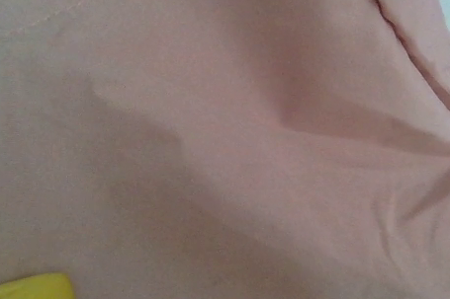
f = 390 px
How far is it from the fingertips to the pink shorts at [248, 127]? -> 5.3 centimeters.
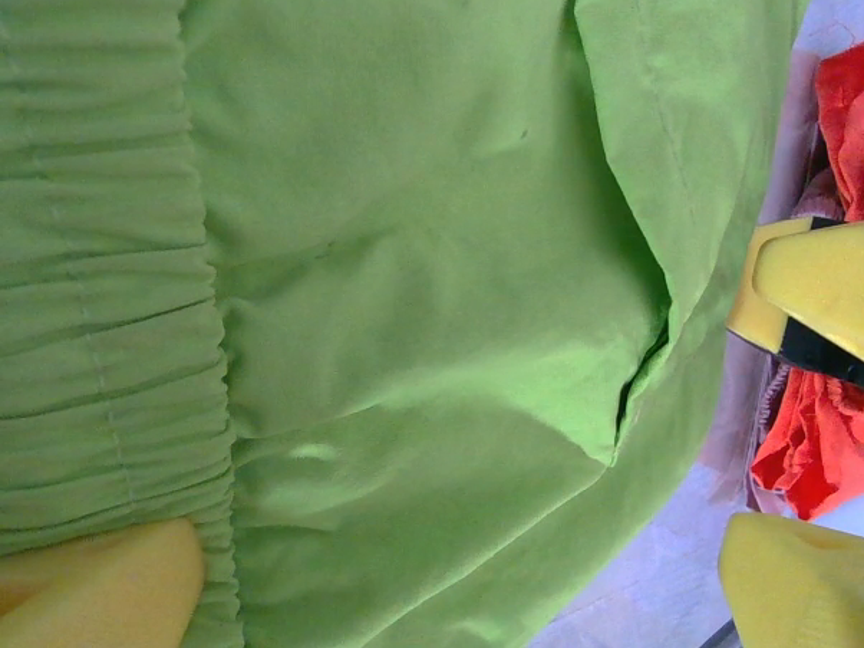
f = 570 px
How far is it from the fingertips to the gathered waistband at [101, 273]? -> 6.5 centimeters.
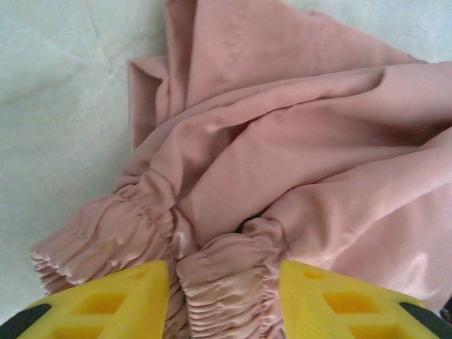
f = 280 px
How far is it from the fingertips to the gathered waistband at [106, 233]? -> 4.3 centimeters.
